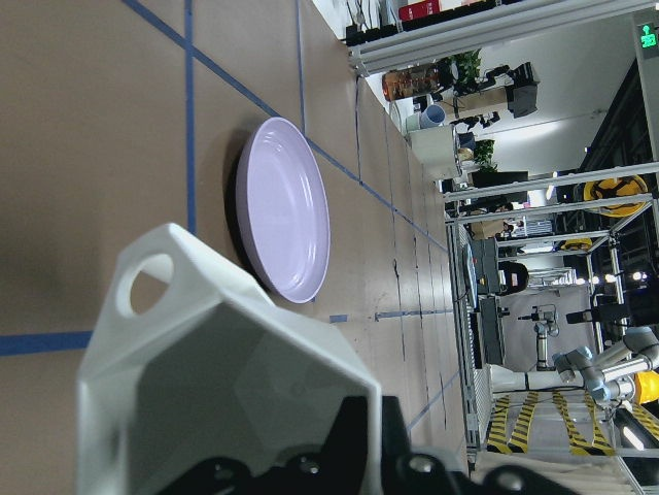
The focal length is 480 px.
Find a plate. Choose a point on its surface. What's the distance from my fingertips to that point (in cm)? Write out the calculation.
Where the fingertips would meet: at (369, 420), depth ≈ 16.0 cm
Plate: at (280, 190), depth ≈ 53.5 cm
Ahead = object depth - fingertip depth = 53.5 - 16.0 = 37.5 cm
Right of the fingertips ≈ -7.2 cm
Down from the fingertips ≈ -12.2 cm
Distance = sqrt(ahead^2 + right^2 + down^2) = sqrt(37.5^2 + (-7.2)^2 + (-12.2)^2) = 40.1 cm
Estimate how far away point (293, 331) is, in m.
0.162
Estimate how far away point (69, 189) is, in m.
0.281
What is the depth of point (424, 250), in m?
1.416
